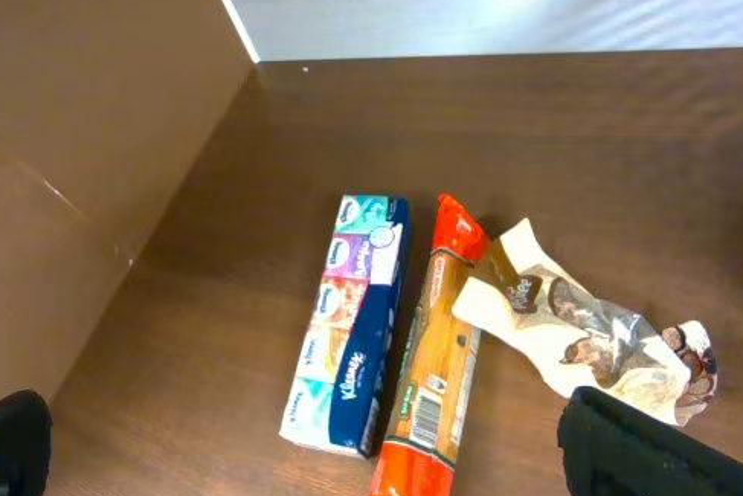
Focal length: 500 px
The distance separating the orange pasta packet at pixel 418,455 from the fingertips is 328 mm.
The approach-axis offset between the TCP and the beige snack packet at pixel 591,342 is 261 mm.
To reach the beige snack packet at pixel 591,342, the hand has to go right.
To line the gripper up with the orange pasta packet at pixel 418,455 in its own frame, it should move 75 mm to the right and 247 mm down.
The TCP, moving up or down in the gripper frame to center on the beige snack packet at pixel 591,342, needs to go 183 mm down.
